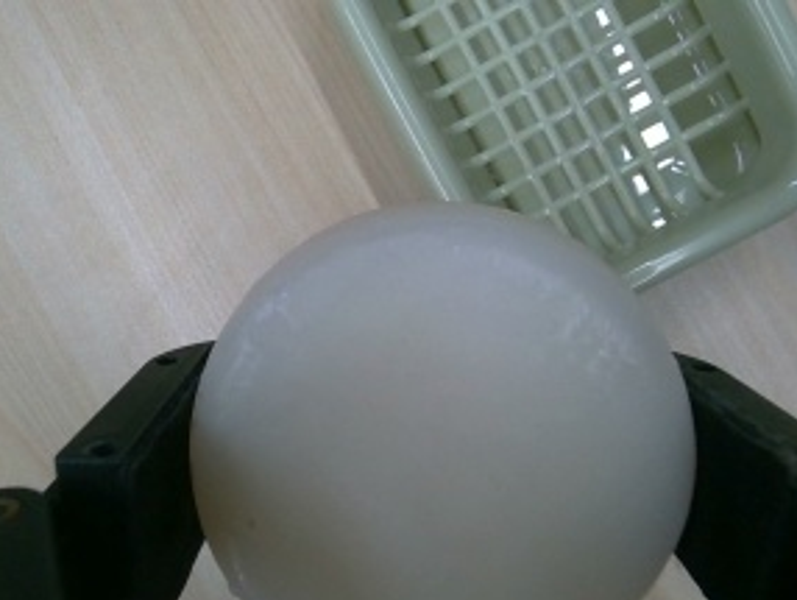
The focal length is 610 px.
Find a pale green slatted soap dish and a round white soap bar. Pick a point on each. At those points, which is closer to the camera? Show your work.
Pale green slatted soap dish: pixel (622, 118), depth: about 15.7 cm
Round white soap bar: pixel (444, 425), depth: about 7.2 cm
Depths: 7.2 < 15.7
Closer to the camera: round white soap bar
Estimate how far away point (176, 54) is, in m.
0.175
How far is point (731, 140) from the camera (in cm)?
14.8
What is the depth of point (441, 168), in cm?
13.4
